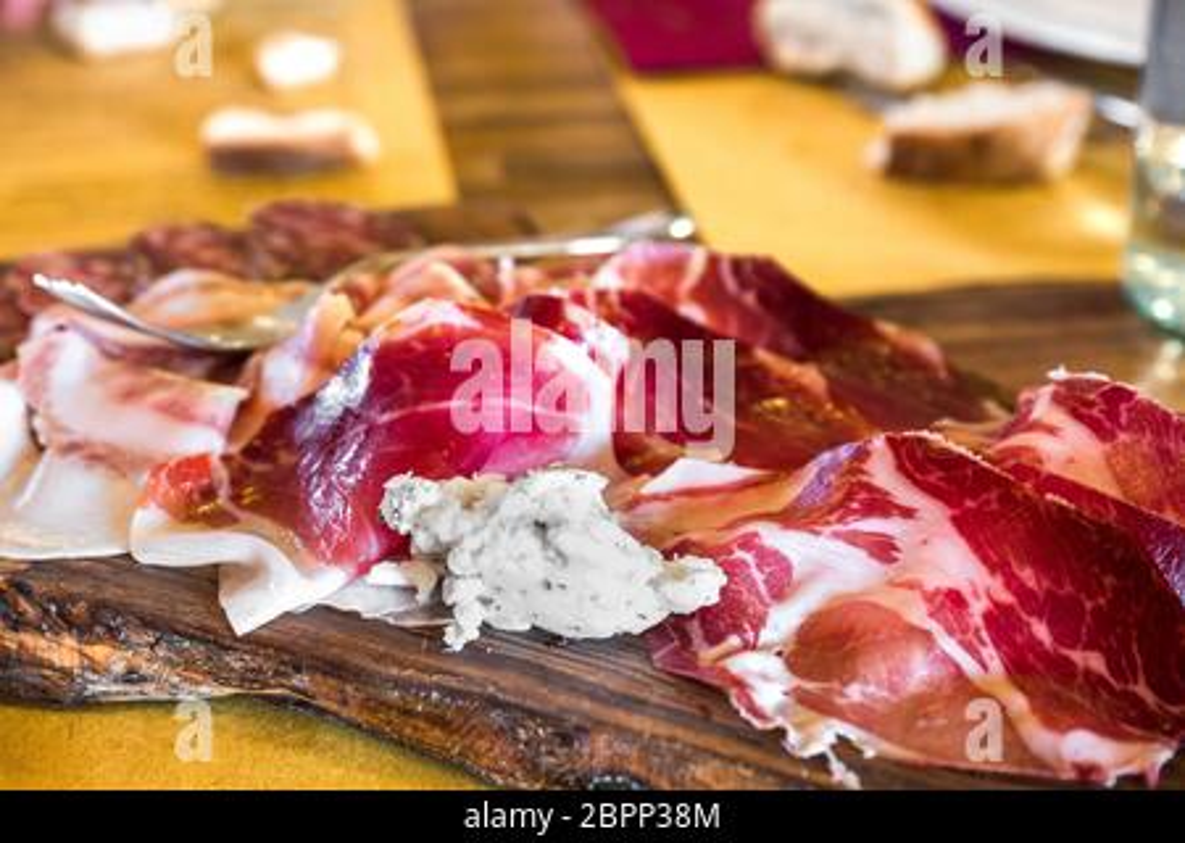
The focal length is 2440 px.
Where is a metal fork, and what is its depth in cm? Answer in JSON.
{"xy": [298, 306], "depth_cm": 69.2}
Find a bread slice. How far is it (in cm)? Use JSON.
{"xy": [986, 133], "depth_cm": 85.8}
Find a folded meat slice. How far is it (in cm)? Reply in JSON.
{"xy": [364, 443], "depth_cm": 59.9}
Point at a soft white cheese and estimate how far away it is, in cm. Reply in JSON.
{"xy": [543, 557], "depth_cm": 55.6}
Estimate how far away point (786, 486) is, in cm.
59.8
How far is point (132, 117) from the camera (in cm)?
93.8
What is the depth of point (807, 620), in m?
0.568
